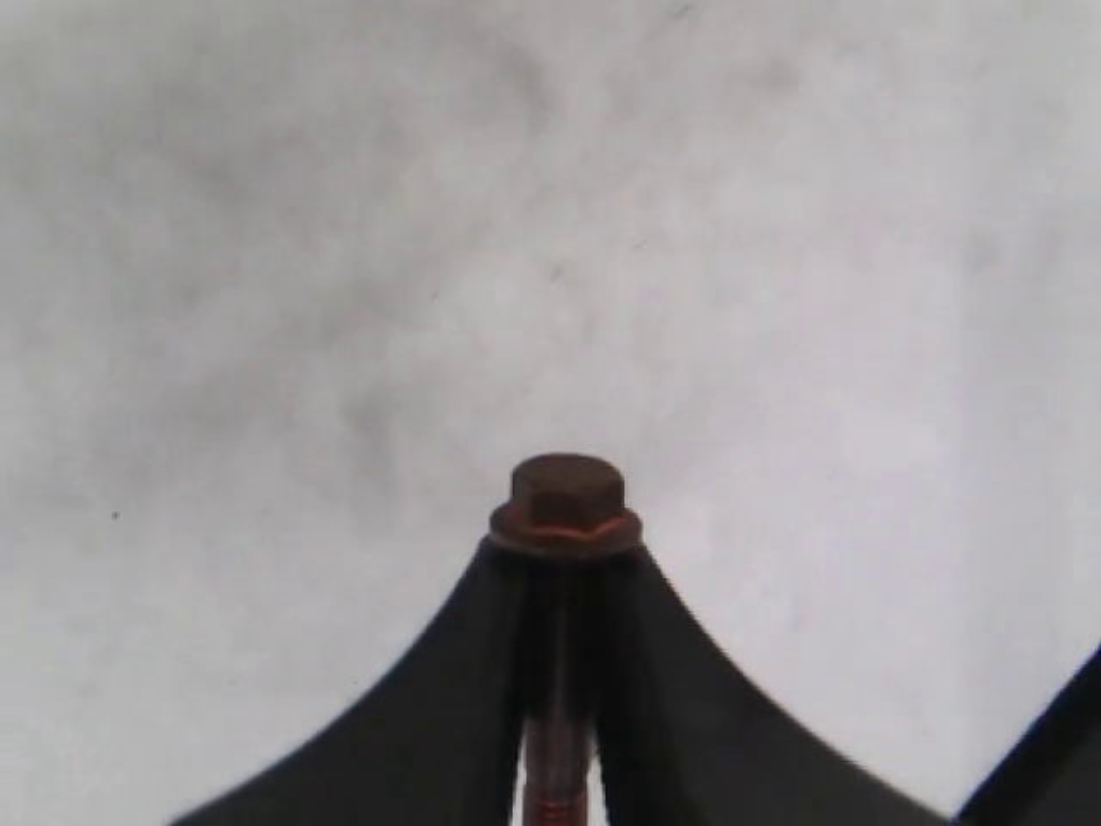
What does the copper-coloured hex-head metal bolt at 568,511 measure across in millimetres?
In reality, the copper-coloured hex-head metal bolt at 568,511 is 17 mm wide.
